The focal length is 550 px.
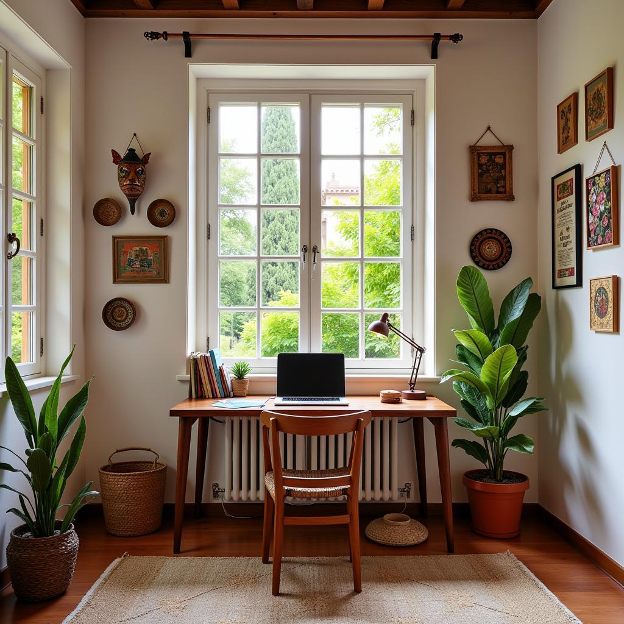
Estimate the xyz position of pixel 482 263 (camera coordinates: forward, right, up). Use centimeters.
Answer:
(340, 105, 30)

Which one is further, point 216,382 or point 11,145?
point 216,382

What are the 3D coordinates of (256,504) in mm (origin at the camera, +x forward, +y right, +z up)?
(3439, -343, -1198)

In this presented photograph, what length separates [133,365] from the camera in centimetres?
340

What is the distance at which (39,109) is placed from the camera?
309 centimetres

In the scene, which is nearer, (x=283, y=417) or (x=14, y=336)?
(x=283, y=417)

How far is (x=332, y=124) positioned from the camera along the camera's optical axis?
3643 millimetres

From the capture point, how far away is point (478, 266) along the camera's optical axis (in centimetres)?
340

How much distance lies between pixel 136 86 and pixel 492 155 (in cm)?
223

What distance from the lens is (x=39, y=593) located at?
2.34 metres

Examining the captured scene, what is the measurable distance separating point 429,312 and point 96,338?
2.07 metres

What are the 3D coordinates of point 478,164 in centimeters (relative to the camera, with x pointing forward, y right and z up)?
(340, 102, 90)

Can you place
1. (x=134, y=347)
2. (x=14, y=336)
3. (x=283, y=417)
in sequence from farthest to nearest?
1. (x=134, y=347)
2. (x=14, y=336)
3. (x=283, y=417)

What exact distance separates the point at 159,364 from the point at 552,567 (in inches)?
94.8

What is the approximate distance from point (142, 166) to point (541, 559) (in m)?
3.07

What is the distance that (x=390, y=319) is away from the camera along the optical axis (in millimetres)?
3627

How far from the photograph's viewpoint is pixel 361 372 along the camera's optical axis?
140 inches

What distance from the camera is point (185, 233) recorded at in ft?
11.1

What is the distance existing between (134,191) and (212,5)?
3.97 ft

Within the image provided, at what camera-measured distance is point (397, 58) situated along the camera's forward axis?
340 cm

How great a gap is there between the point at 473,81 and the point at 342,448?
239cm

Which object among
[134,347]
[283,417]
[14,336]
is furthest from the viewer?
[134,347]

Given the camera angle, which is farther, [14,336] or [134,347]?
[134,347]
